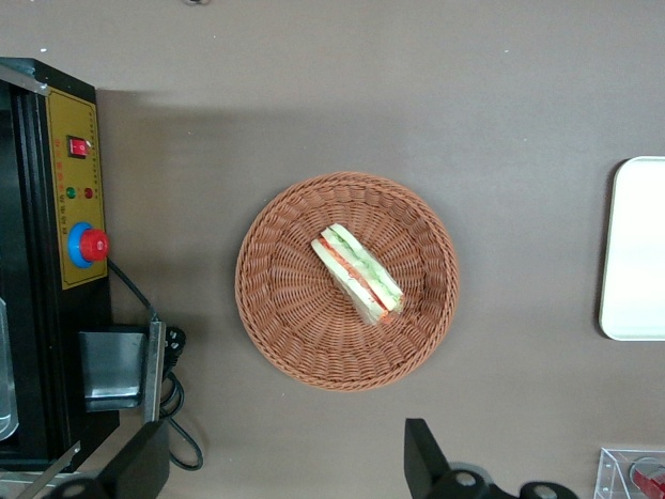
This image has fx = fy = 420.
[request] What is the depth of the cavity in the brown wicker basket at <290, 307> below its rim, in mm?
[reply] 44
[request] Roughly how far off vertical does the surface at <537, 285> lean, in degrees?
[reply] 90
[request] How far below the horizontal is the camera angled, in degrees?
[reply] 83
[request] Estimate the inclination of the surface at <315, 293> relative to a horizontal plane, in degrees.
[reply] 2
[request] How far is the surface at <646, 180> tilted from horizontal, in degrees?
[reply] 1
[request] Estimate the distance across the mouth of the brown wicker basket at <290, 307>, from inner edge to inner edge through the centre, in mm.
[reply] 274
